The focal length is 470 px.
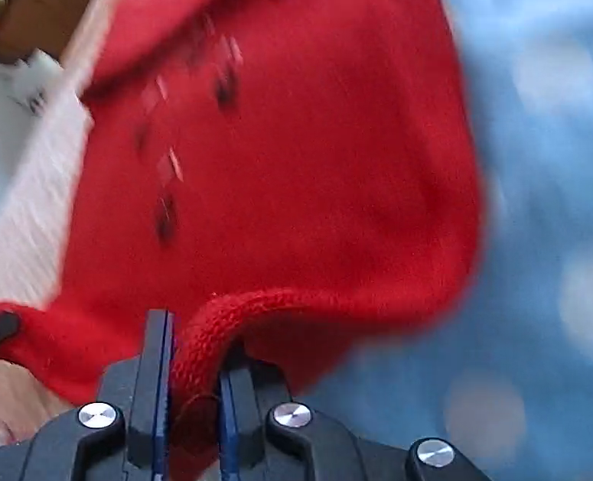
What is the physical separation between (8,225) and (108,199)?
1.089 ft

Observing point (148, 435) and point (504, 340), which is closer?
point (148, 435)

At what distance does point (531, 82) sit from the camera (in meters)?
0.14

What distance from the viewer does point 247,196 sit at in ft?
0.79

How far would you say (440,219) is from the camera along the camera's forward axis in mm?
164

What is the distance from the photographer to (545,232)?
0.14m

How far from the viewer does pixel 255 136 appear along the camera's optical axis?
244 mm

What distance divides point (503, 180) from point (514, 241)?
0.02 meters

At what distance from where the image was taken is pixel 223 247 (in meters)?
0.24

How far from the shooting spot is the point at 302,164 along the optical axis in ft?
0.72

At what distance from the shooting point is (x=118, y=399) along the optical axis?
0.09 m

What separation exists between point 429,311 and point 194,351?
0.09m

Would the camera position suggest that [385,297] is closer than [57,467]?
No

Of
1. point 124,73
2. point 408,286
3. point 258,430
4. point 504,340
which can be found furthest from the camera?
point 124,73

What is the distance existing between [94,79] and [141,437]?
1.382ft

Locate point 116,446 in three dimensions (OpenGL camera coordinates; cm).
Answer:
(-3.1, -3.9, -7.6)

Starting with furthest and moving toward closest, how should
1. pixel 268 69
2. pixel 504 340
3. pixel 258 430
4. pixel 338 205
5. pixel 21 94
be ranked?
1. pixel 21 94
2. pixel 268 69
3. pixel 338 205
4. pixel 504 340
5. pixel 258 430

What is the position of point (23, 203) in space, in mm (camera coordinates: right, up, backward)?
(-359, 46, -547)

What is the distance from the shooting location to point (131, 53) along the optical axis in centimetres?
37.2

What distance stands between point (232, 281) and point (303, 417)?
0.502 ft

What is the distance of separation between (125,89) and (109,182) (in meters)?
0.09

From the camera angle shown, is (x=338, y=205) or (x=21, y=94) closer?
(x=338, y=205)

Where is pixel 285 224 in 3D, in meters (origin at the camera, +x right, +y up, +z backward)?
(-0.005, 0.007, -0.217)
